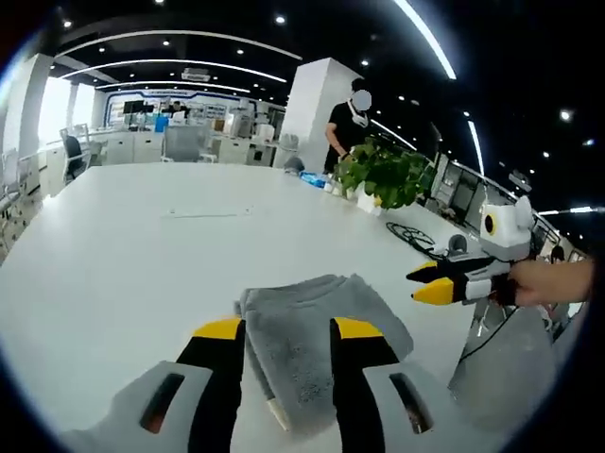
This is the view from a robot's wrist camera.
Camera-to-pixel (351, 332) range in inches? Return JSON. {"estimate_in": 3.4}
Where in the image can you see a white table? Return JSON. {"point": [132, 245]}
If I'm looking through this camera, how far away is the potted plant in inches? Return JSON. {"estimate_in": 27.2}
